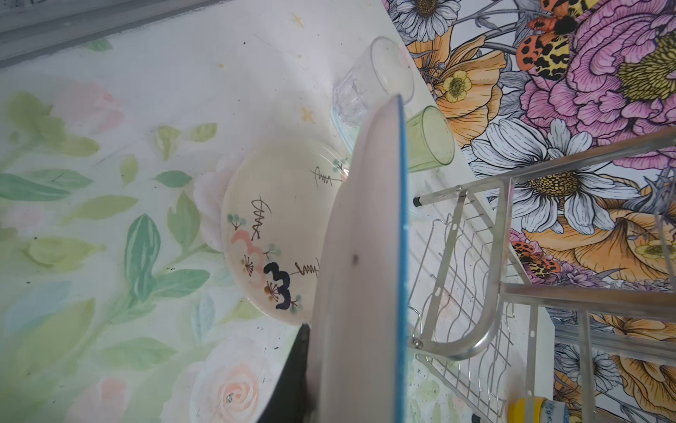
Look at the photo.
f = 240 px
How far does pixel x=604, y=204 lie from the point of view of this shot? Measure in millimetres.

~516mm

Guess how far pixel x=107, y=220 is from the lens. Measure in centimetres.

~18.8cm

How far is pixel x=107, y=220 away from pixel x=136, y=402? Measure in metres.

~0.133m

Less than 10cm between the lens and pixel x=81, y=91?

No

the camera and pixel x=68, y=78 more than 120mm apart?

Yes

